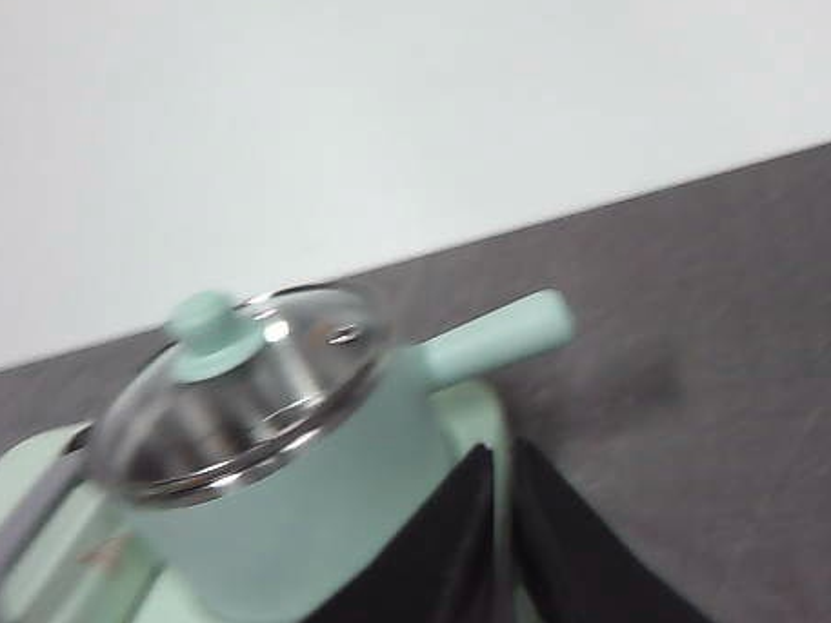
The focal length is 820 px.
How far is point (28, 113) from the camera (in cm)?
82.9
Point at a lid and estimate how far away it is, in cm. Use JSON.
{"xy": [262, 375], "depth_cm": 38.3}
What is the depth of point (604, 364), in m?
0.559
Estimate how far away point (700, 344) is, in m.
0.540
